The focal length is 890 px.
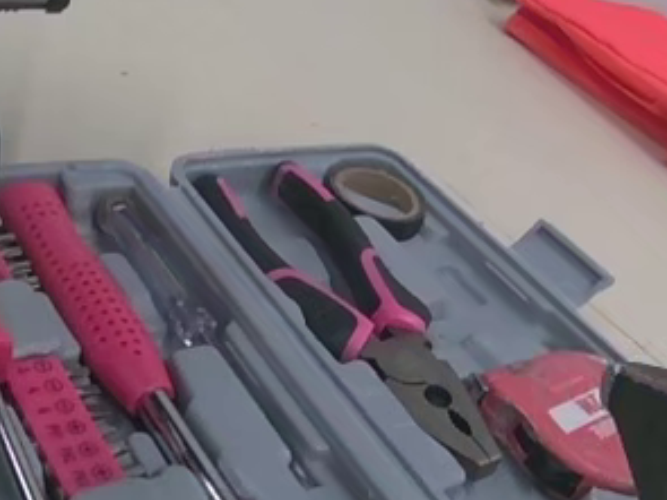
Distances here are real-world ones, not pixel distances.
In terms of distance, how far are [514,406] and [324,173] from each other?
0.138 m

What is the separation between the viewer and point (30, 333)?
23.8cm

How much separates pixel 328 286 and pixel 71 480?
0.429ft

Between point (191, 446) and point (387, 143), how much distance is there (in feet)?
0.845

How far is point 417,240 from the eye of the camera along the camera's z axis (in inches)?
14.30

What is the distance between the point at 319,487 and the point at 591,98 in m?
0.456

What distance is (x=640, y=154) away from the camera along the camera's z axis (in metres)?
0.560

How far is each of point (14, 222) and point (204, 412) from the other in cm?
9.2

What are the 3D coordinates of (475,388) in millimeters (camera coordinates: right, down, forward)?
(46, 46, 295)

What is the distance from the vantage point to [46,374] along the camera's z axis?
0.753 ft

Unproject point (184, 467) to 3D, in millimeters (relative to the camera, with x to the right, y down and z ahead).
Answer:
(-39, 56, 222)

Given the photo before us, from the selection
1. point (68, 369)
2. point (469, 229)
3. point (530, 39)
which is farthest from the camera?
point (530, 39)

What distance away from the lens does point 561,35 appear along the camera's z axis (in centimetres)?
66.2

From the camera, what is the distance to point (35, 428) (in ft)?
0.705

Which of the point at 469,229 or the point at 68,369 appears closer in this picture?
the point at 68,369

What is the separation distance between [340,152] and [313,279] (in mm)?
102

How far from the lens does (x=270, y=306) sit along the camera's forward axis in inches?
11.23

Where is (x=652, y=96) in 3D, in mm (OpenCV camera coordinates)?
(206, -99, 606)

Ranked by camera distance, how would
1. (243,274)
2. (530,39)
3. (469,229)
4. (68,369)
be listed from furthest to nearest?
(530,39), (469,229), (243,274), (68,369)

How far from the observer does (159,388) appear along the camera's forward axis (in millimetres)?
241

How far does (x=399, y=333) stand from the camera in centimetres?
29.7

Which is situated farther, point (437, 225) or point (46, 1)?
point (437, 225)
